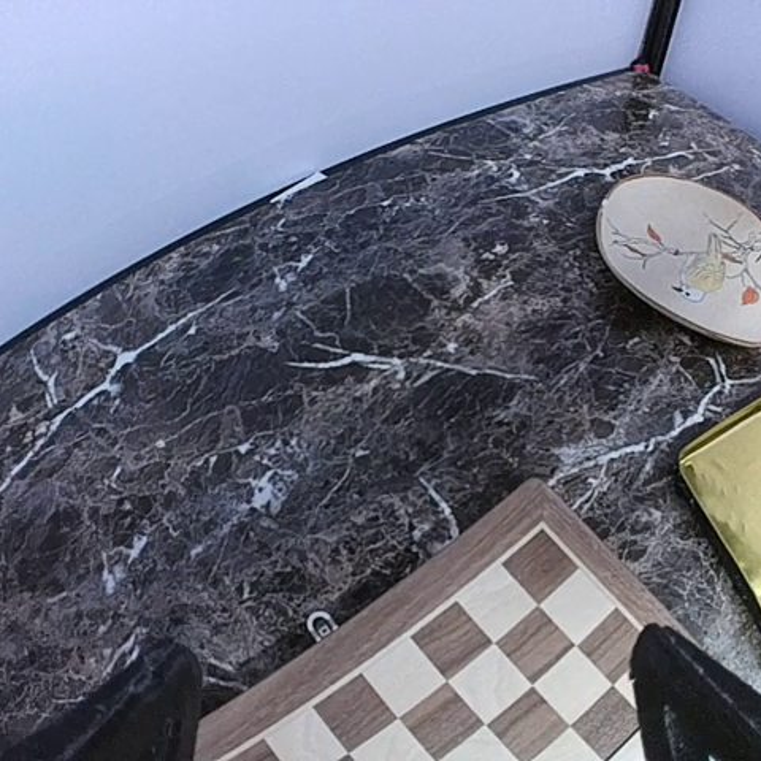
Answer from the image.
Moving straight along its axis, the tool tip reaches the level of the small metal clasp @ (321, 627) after 137 millimeters.
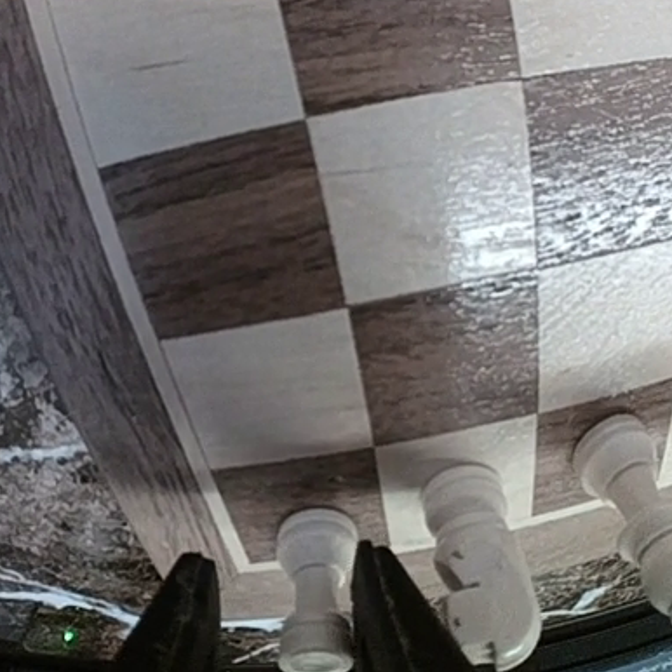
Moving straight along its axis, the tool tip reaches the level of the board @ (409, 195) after 17 millimeters.
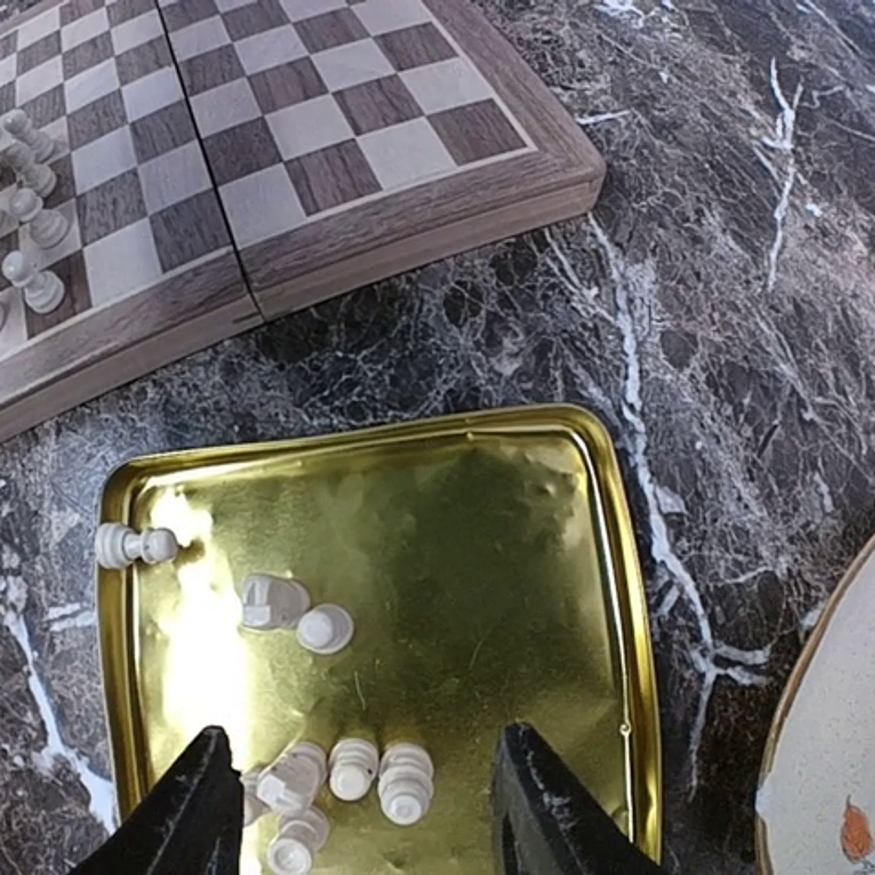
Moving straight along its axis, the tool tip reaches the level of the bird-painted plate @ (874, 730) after 33 millimeters.
